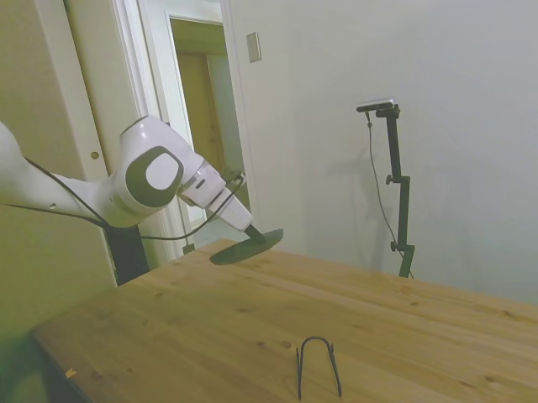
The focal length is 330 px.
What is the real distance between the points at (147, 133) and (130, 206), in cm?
12.6
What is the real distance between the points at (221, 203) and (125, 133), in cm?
19.6
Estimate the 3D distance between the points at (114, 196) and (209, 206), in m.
0.152
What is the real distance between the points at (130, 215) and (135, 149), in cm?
10.7
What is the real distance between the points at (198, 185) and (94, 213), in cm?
18.0
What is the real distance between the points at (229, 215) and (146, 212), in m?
0.136
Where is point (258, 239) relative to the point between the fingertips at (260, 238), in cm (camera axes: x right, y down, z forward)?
-0.3, 0.1, -1.1
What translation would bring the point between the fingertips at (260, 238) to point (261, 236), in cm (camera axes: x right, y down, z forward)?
0.4, -0.6, -0.9
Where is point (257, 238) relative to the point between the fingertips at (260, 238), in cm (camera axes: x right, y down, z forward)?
-0.5, -0.1, -1.3
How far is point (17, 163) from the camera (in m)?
0.416
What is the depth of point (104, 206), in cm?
54.7
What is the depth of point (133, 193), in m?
0.499
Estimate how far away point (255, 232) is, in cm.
70.7
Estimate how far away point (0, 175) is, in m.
0.389
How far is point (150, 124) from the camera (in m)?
0.559
